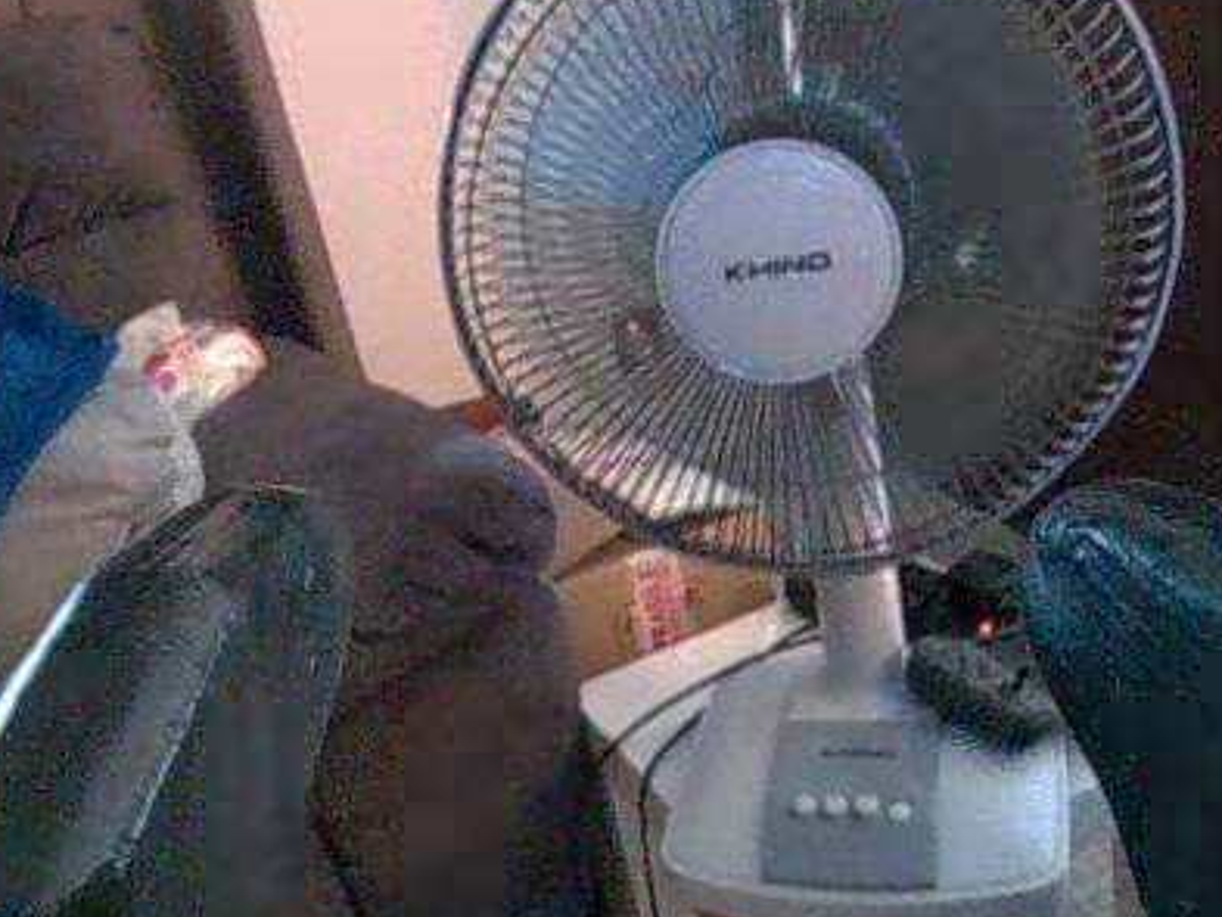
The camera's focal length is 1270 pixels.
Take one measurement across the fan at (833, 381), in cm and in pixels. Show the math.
True size ≈ 31.7 cm
Edges: (455, 311), (1097, 430)
Apparent size = √((1097 − 455)² + (430 − 311)²) = 653 px
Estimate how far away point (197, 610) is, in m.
0.075
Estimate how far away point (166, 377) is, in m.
1.123
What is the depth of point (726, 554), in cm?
65.8
